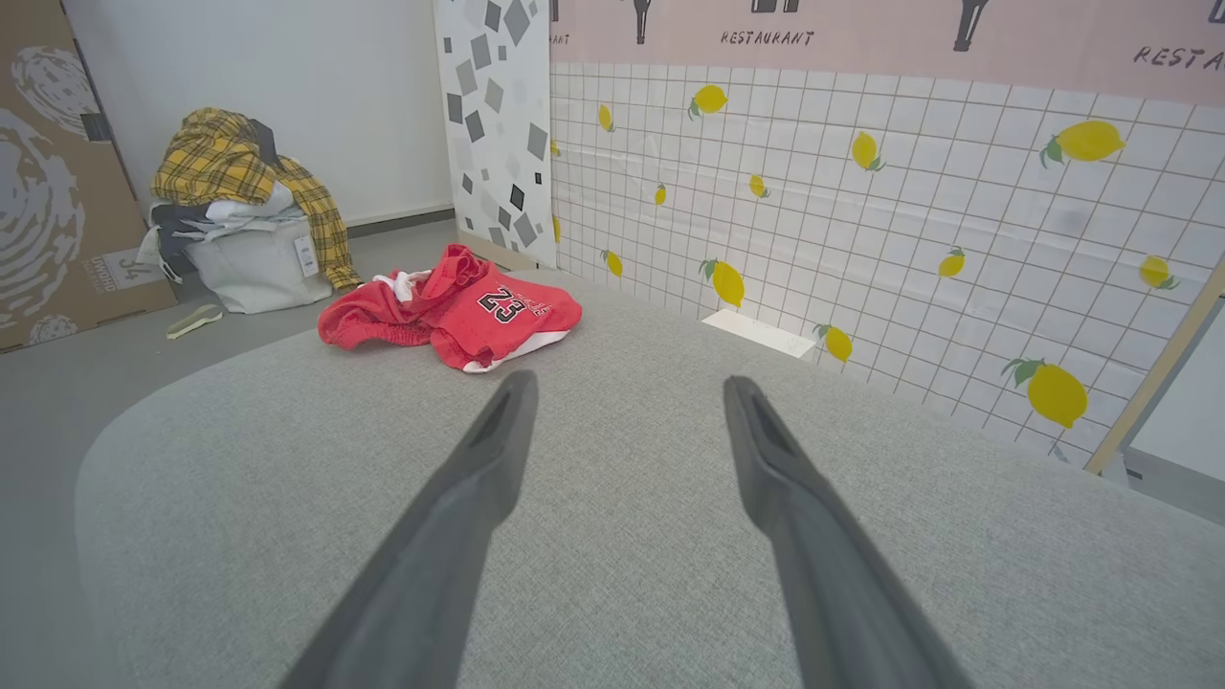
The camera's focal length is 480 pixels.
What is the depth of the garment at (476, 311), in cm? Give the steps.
True span ≈ 19.9 cm
Opposite edges: (358, 289), (571, 329)
Span in pixels = √((571 - 358)² + (329 - 289)²) = 217 px
Distance from the camera = focal length × true span / span in pixels = 480 × 19.9 / 217 = 44.0 cm
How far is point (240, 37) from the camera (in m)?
1.368
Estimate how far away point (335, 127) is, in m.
1.639
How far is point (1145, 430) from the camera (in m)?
0.661
